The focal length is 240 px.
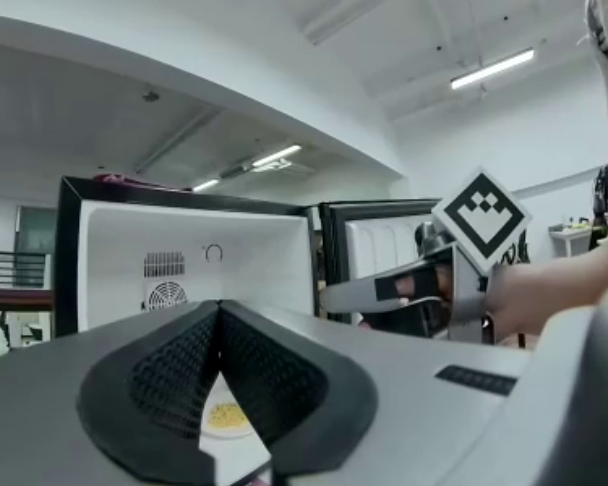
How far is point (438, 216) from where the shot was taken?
20.3 centimetres

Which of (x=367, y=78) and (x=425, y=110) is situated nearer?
(x=367, y=78)

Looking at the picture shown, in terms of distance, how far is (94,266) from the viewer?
0.318 meters

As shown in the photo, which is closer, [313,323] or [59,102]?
[313,323]

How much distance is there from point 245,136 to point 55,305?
4088mm

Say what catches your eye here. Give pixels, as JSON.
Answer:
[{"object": "yellow food", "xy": [227, 415]}]

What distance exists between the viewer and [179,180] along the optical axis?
15.152 ft

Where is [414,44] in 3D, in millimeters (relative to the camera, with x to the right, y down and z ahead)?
(1668, -2442, 2663)

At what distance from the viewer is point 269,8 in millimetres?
1794

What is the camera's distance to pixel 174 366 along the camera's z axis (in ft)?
0.251

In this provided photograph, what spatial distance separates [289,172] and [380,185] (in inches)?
76.68

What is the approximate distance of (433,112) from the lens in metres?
4.032

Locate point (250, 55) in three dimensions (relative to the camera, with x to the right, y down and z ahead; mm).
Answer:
(-327, -1442, 1525)

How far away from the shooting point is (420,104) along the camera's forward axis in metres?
4.024

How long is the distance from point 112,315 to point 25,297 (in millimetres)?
652

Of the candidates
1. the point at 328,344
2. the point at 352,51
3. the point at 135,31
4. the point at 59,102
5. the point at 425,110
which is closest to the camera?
the point at 328,344

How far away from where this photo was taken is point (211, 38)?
1207 millimetres

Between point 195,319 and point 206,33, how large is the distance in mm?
1878
